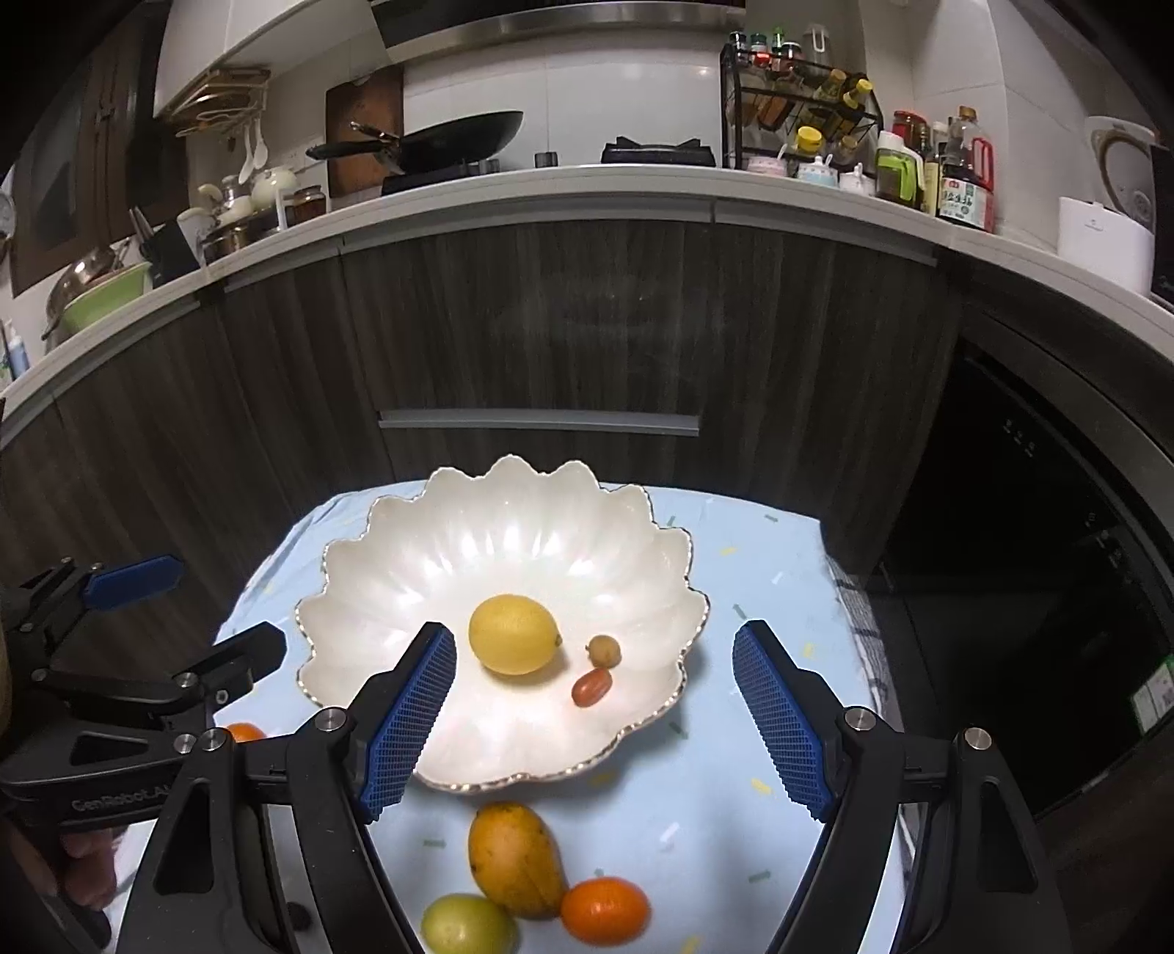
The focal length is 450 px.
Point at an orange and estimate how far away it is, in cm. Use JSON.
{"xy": [242, 730], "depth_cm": 21.2}
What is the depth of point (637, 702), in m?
0.251
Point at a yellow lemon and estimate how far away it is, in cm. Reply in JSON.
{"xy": [515, 637], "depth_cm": 27.2}
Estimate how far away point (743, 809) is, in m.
0.217
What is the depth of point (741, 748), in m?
0.250
